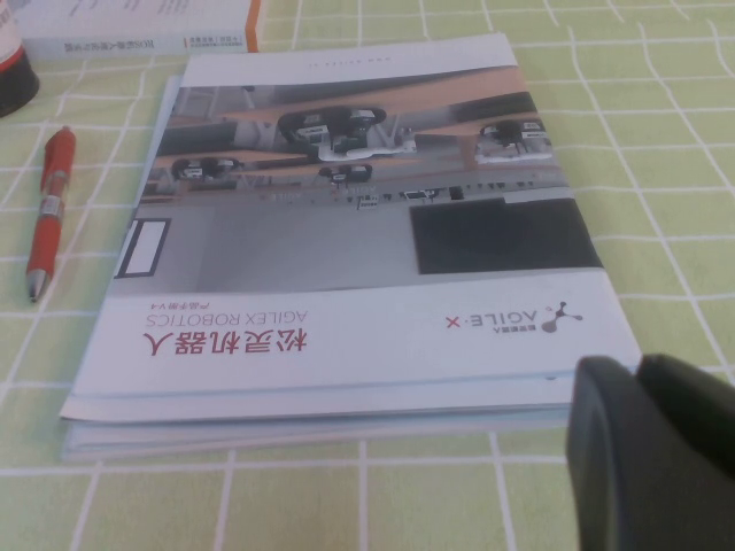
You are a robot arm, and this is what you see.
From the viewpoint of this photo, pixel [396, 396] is 26.1 centimetres away.
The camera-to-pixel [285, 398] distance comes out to 26.2 centimetres.
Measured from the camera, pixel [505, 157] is 36.5 centimetres away.
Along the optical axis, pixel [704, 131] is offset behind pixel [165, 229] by 6.3 centimetres.
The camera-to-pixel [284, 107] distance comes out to 41.9 centimetres.
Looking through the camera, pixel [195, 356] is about 27.6 centimetres away.
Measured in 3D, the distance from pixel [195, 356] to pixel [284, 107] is 19.8 centimetres.
